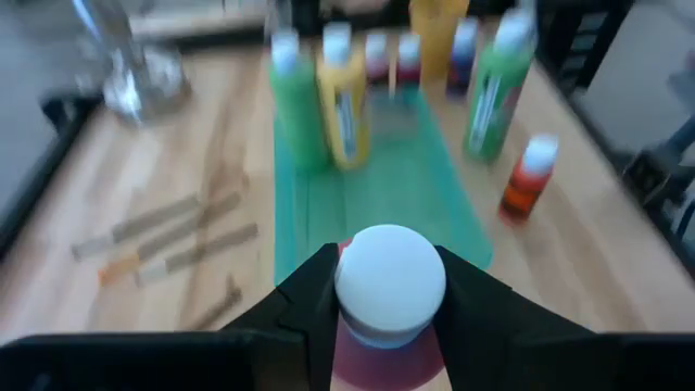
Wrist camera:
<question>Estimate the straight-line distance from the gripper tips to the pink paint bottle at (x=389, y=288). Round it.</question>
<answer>1 in</answer>
